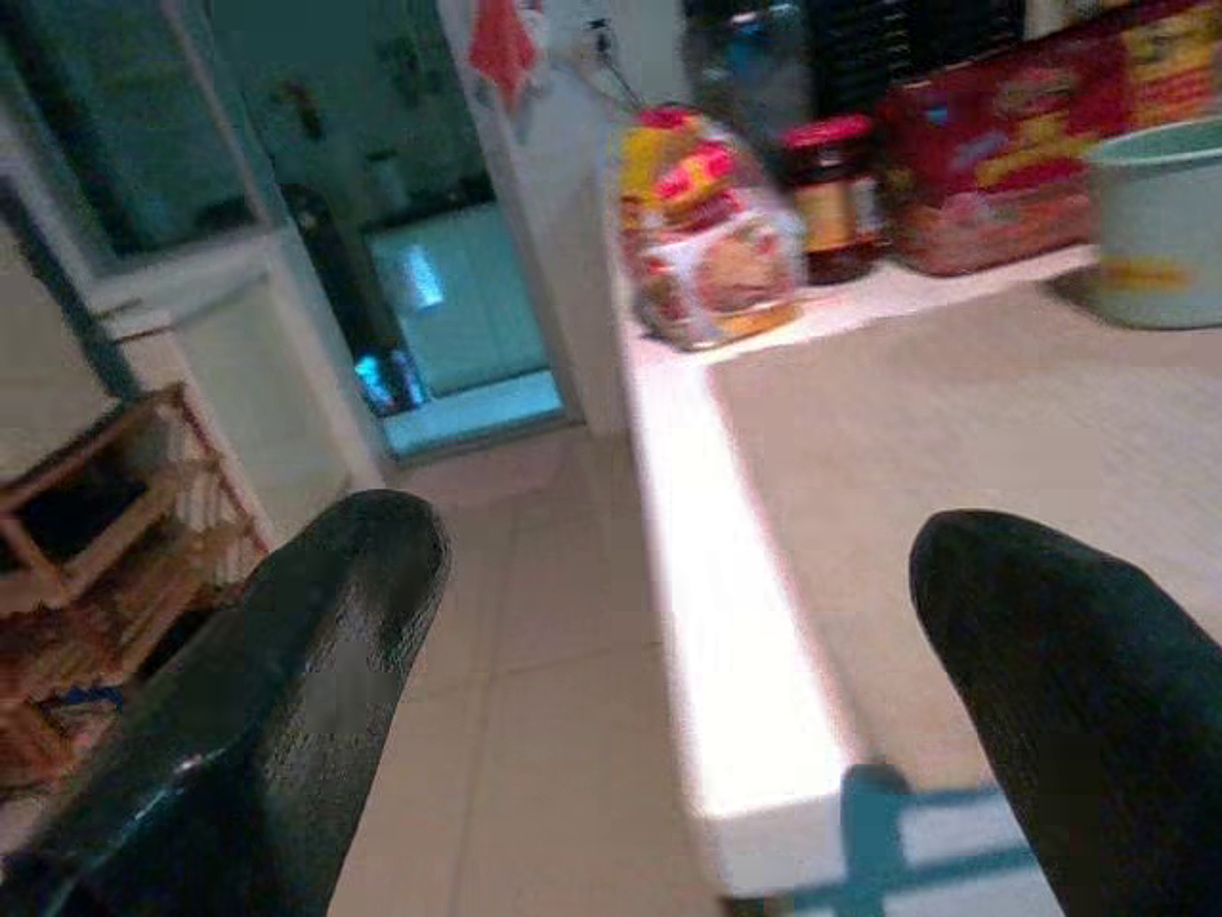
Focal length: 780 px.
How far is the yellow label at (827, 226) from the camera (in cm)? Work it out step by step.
Actual span ≈ 4.4 cm
Edges: (820, 186), (832, 249)
Span in pixels = sqrt((832 - 820)^2 + (249 - 186)^2) = 64 px
Depth = focal length * actual span / span in pixels = 780 * 4.4 / 64 = 53.6 cm
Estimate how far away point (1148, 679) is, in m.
0.063
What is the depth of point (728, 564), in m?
0.296
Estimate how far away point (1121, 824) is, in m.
0.064
